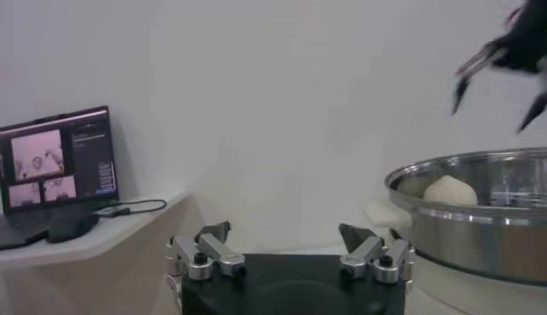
Q: How much distance lies between the surface at 391,158 and the surface at 419,147, point to point in m? Format: JSON
A: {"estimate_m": 0.070}
Q: How much distance lies between the surface at 245,131 and the surface at 306,79, point to point in m? Format: JSON
A: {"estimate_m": 0.204}
Q: How much distance lies between the surface at 102,163 and the surface at 123,14, point to point in m? Format: JSON
A: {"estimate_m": 0.411}
Q: Let me know whether the surface at 102,163 is farther from the camera than 0.48 m. Format: JSON
A: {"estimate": true}
Q: Give me the depth of the surface at 527,87. Report lengths in m. Format: JSON
A: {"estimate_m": 0.620}
Q: From the camera, how far is the surface at 391,158 in m? Format: JSON
A: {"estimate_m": 0.691}
Q: Depth estimate for the surface at 306,79, please. Report lengths in m. Format: JSON
A: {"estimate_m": 0.704}
Q: Let me know the depth of the surface at 245,131. Report lengths in m. Format: JSON
A: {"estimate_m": 0.737}
